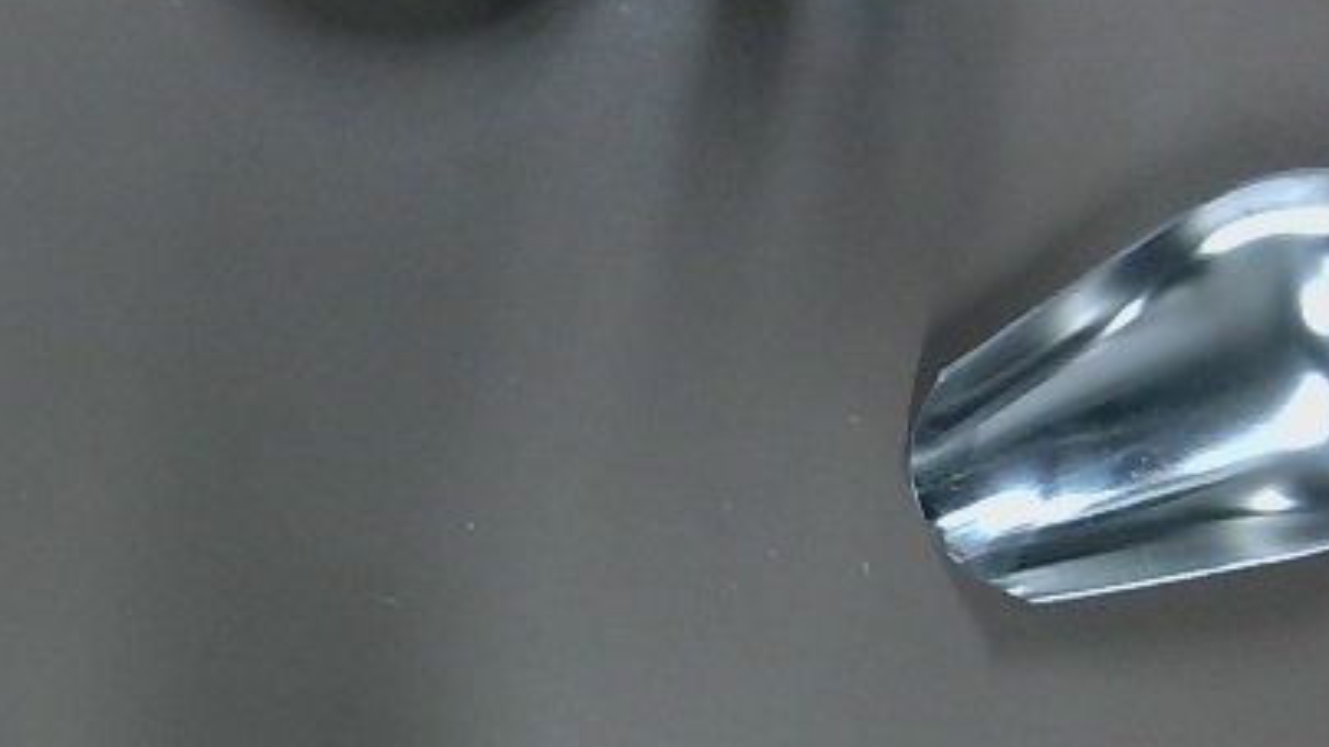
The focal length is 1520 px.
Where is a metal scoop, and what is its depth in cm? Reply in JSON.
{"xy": [1274, 383], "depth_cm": 41.4}
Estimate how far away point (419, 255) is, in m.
0.450
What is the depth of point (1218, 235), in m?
0.408
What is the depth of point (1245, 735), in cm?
43.8
